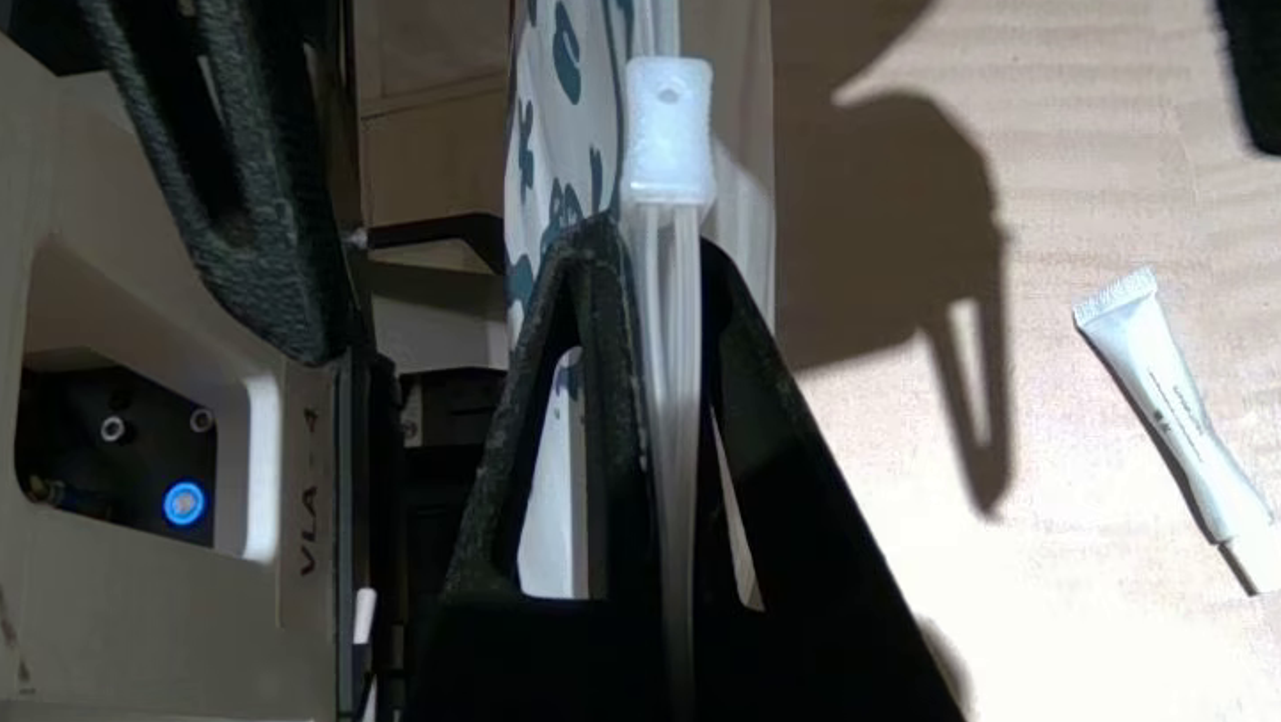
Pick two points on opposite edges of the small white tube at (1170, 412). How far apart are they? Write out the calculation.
True size ≈ 7.2 cm
Opposite edges: (1108, 286), (1260, 592)
Apparent size = sqrt((1260 - 1108)^2 + (592 - 286)^2) = 342 px
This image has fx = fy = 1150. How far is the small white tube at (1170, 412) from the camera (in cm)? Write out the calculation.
Distance = focal length * true size / apparent size = 1150 * 7.2 / 342 = 24.2 cm
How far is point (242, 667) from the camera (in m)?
0.338
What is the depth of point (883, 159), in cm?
29.8
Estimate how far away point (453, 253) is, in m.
0.939
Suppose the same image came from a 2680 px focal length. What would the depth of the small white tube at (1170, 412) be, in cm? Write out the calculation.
Distance = focal length * true size / apparent size = 2680 * 7.2 / 342 = 56.4 cm
